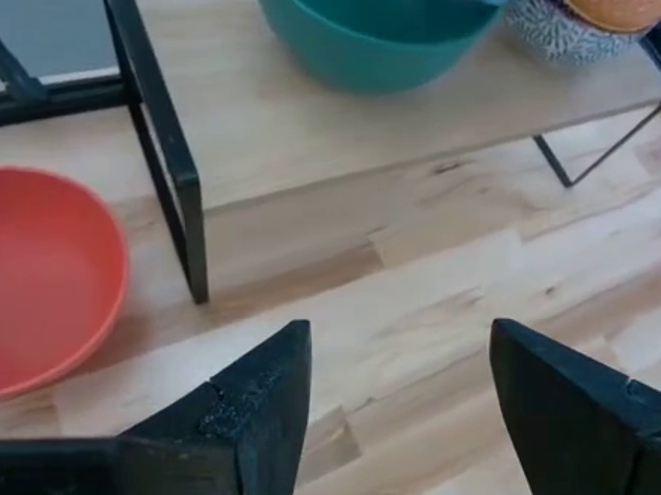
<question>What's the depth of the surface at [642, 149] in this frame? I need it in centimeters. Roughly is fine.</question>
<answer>59 cm.</answer>
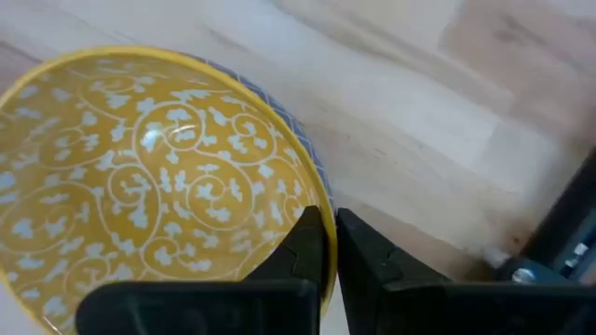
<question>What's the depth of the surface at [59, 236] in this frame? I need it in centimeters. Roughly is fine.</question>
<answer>12 cm.</answer>
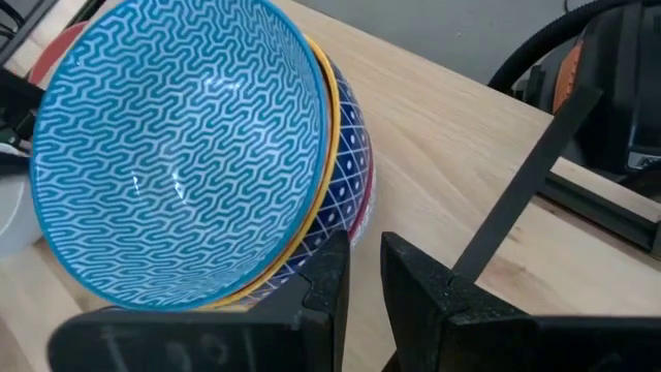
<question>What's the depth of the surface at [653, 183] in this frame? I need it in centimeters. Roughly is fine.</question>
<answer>32 cm.</answer>
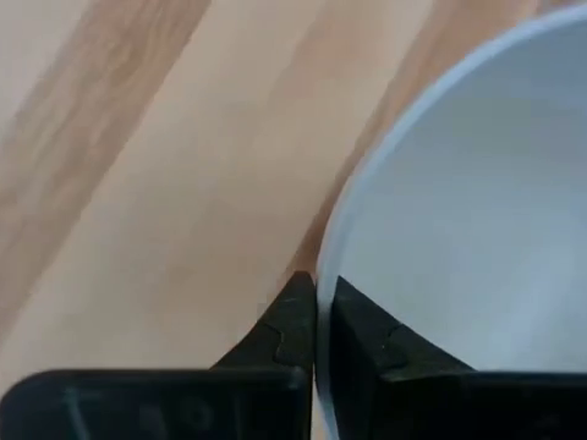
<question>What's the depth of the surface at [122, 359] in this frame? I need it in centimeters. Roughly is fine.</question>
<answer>15 cm.</answer>
